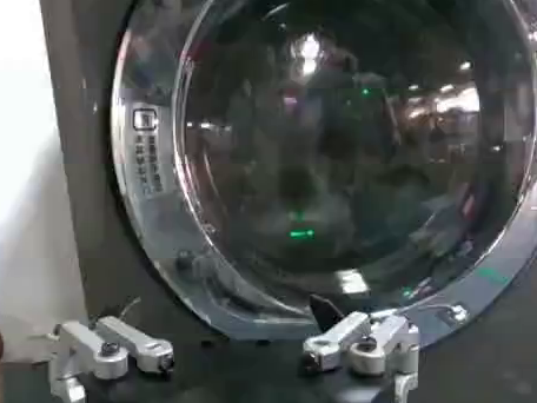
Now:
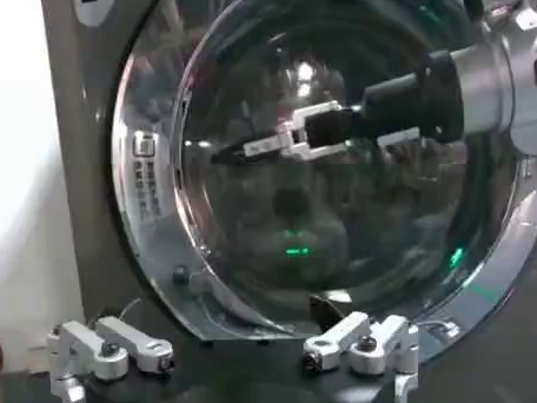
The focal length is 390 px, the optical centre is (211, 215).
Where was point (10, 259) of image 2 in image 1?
[9, 247]
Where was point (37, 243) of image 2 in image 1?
[36, 230]
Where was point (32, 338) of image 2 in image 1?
[33, 327]
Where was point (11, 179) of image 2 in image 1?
[9, 166]
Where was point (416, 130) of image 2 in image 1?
moved
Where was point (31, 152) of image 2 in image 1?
[29, 138]
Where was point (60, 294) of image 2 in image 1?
[61, 282]
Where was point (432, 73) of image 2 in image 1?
moved
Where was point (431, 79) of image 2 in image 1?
moved
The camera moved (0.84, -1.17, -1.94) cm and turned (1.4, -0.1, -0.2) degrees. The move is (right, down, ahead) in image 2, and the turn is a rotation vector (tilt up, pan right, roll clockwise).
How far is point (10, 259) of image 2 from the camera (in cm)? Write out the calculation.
Same point in image 1: (9, 247)
Lens distortion: small
Corrected for the turn = (9, 247) rotated by (-1.4, 0.1, 0.2) degrees = (9, 256)
Parallax in y = 256 - 259 = -3 px, too small to triangulate
Depth by eye ≈ 120.5 cm
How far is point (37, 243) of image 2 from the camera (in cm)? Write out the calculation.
Same point in image 1: (36, 230)
Lens distortion: small
Corrected for the turn = (36, 230) rotated by (-1.4, 0.1, 0.2) degrees = (37, 239)
Parallax in y = 239 - 243 = -4 px, too small to triangulate
Depth by eye ≈ 120.6 cm
